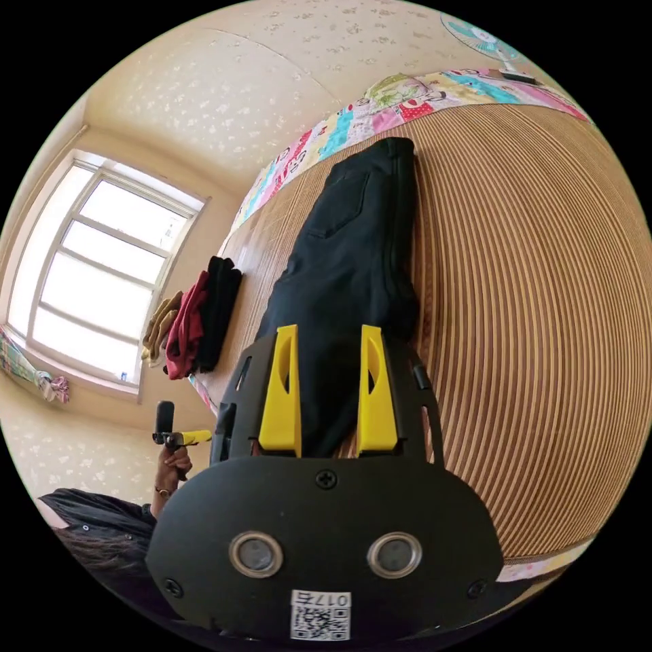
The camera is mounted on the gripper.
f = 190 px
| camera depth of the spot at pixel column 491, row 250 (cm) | 14.0 |
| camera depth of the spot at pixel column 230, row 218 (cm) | 144.3 |
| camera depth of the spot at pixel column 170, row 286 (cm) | 117.8 |
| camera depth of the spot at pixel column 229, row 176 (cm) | 123.8 |
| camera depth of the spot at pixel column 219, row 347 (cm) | 51.8 |
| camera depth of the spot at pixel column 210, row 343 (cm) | 49.8 |
